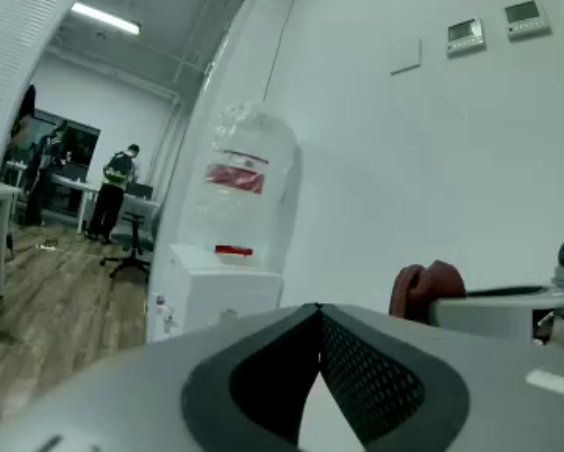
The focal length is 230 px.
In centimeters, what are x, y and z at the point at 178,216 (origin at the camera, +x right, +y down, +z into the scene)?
(-52.0, -3.9, 117.3)

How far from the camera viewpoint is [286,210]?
2.527 ft

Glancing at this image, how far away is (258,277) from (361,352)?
600mm

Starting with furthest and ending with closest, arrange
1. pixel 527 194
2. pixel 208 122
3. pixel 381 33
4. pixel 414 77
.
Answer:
1. pixel 208 122
2. pixel 381 33
3. pixel 414 77
4. pixel 527 194

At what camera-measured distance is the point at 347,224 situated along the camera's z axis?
21.69 inches

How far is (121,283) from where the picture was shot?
219.7cm

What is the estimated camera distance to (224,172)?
2.080 feet

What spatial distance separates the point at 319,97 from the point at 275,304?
2.253 feet

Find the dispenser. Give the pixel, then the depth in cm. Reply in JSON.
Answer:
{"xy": [217, 272], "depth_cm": 59.5}

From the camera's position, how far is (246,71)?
1.156m

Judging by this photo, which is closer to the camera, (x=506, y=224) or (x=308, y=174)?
(x=506, y=224)

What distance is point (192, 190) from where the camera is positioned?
1158 millimetres

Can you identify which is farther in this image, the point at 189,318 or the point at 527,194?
the point at 189,318

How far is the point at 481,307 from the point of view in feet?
0.368

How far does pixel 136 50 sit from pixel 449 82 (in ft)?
13.679

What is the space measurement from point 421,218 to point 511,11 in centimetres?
47.0

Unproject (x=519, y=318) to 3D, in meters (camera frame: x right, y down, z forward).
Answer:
(0.136, 0.062, 0.096)

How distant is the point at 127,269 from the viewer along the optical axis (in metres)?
2.604
